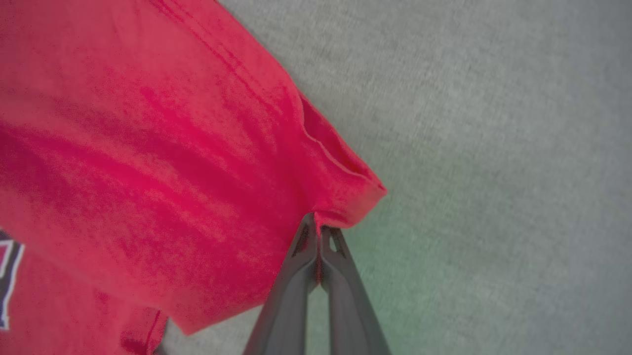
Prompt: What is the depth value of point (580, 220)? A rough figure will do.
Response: approx. 128 millimetres

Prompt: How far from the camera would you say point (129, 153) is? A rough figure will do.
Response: approx. 106 millimetres

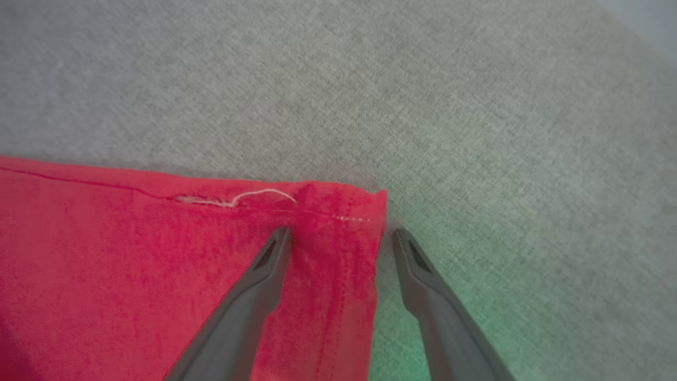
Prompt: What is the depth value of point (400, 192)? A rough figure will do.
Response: approx. 115 millimetres

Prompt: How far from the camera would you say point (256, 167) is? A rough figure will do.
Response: approx. 119 millimetres

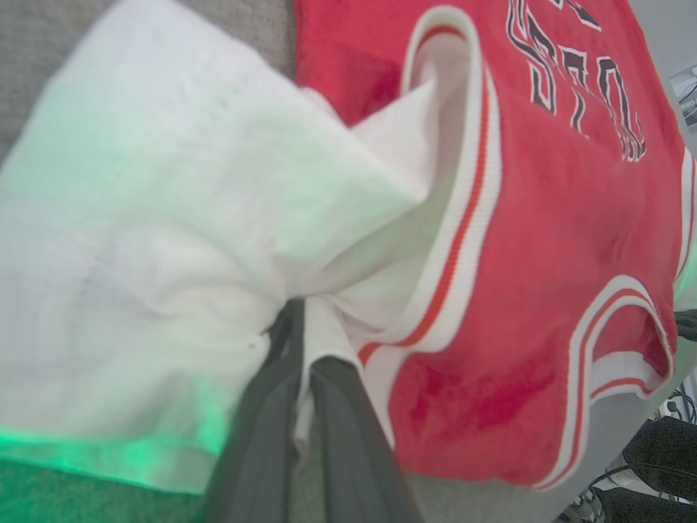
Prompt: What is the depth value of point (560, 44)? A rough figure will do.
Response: approx. 169 millimetres

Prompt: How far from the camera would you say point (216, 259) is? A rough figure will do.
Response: approx. 67 millimetres

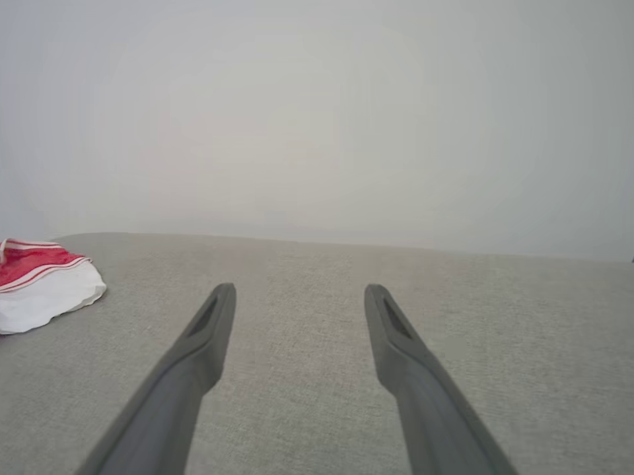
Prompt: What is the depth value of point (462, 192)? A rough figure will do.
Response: approx. 507 millimetres

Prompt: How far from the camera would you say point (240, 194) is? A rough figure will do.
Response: approx. 597 millimetres

